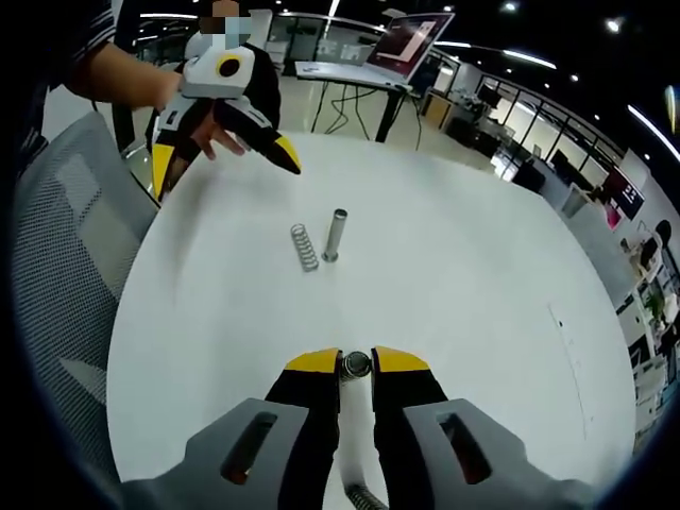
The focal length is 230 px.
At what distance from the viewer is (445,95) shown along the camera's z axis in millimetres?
3812

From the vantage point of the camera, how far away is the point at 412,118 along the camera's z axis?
3.741 meters

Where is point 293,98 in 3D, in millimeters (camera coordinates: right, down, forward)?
(-942, -2623, 3103)

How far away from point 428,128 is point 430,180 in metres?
4.381

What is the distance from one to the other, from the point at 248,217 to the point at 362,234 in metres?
0.135

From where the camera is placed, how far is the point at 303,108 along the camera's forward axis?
9.242 ft

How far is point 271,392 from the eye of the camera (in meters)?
0.065

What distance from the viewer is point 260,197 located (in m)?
0.268

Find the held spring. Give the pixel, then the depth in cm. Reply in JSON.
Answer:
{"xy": [357, 366], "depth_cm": 11.6}

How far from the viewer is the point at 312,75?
35.0 cm

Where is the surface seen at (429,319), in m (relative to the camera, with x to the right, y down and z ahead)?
(0.078, 0.065, 0.202)

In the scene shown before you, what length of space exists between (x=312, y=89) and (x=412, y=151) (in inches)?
169.66

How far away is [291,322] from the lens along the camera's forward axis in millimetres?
172

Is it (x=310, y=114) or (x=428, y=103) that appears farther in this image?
(x=428, y=103)

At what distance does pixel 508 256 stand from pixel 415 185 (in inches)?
8.19

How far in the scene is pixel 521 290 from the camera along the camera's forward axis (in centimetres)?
26.4

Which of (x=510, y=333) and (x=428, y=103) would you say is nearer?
(x=510, y=333)

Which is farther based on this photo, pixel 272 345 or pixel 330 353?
pixel 272 345
